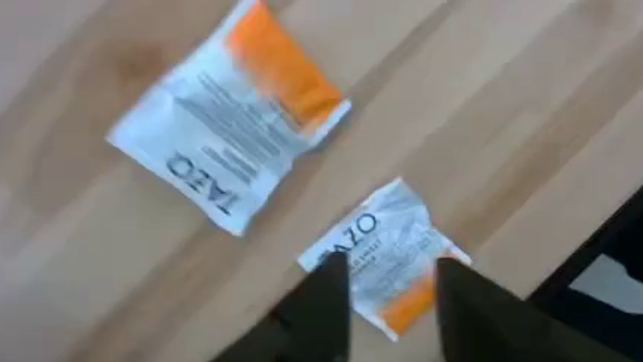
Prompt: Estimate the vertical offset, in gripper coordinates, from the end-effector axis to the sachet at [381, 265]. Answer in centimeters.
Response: down by 6.8 cm

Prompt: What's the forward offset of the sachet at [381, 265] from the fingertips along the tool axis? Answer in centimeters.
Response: 13.0 cm

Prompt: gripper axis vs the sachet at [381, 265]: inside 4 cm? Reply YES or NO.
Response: NO

